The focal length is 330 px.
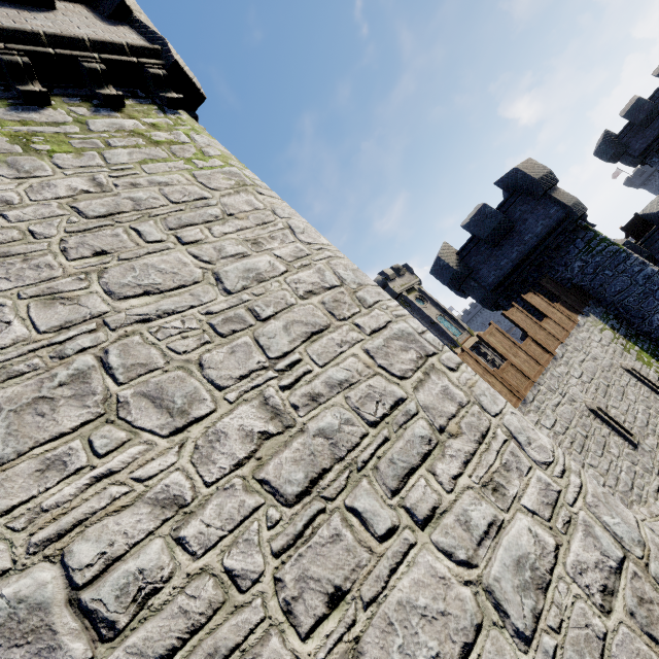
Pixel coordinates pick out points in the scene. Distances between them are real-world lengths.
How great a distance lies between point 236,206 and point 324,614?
14.4 ft

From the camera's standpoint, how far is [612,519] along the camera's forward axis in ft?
9.75

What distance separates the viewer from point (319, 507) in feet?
7.76

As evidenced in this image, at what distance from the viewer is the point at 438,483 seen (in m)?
2.73

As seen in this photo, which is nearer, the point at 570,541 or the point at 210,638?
the point at 210,638

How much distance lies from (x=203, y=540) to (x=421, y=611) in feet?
4.85

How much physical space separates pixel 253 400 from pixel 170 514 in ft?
3.14

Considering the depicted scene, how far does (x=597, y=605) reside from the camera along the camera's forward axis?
2.46 metres

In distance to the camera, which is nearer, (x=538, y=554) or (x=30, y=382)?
(x=30, y=382)

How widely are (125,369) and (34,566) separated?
1279mm

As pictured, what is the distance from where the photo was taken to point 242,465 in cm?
240

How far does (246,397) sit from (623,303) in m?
18.0

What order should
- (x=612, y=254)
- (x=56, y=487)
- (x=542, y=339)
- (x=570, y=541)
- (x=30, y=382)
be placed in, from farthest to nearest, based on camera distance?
(x=612, y=254), (x=542, y=339), (x=570, y=541), (x=30, y=382), (x=56, y=487)

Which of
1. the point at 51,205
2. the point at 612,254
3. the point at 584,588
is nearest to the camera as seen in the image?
the point at 584,588

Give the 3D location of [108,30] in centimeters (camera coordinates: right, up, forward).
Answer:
(-414, 561, 618)

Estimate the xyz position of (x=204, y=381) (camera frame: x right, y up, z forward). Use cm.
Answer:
(-104, -43, 274)

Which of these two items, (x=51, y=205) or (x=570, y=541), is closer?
(x=570, y=541)

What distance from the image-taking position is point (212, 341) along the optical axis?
3.01 m

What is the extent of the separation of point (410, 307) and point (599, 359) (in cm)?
3121

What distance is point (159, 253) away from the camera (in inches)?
139

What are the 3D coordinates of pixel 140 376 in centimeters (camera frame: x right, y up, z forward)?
(-150, -37, 261)

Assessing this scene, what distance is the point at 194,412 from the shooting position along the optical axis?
8.36 ft

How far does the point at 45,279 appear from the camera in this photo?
9.64 feet
